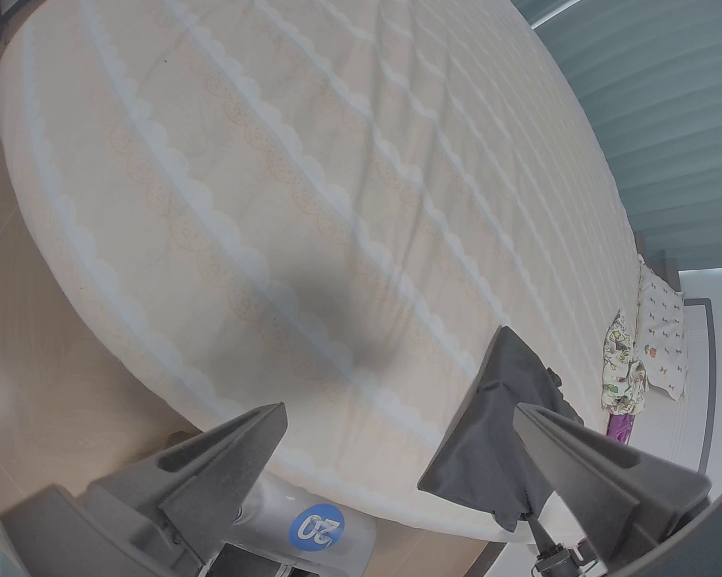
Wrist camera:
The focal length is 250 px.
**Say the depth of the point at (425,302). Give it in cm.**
Around 20.6 cm.

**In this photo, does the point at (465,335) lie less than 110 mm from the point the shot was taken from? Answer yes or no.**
No.

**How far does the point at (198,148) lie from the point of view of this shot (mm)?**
Around 139 mm.

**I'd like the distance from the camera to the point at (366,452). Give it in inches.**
Around 6.8 in.

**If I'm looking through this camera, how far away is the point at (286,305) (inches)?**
Around 6.3 in.

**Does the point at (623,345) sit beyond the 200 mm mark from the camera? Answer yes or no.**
Yes.

